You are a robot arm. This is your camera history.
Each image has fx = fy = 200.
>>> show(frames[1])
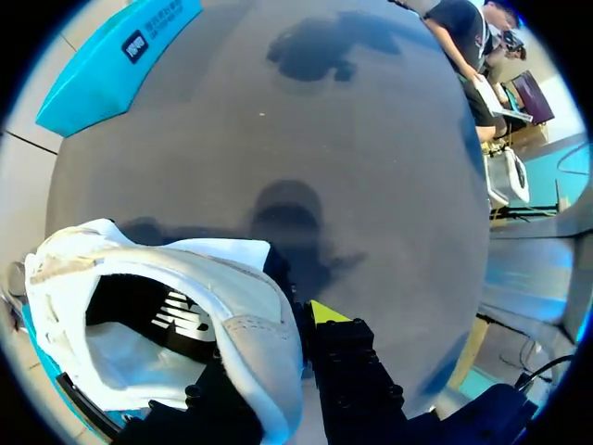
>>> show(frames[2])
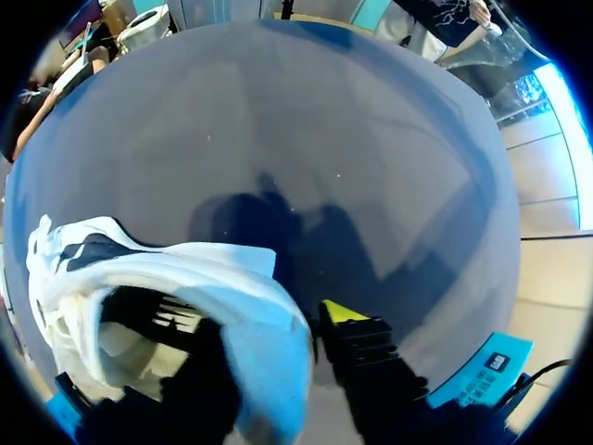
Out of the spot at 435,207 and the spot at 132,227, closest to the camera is the spot at 132,227.
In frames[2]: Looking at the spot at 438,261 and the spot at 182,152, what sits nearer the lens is the spot at 182,152.
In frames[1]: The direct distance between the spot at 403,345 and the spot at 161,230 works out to 0.344 meters.
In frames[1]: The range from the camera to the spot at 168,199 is 0.192 meters.
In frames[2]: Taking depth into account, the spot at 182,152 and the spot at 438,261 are 0.292 meters apart.
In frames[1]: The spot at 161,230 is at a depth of 0.190 meters.
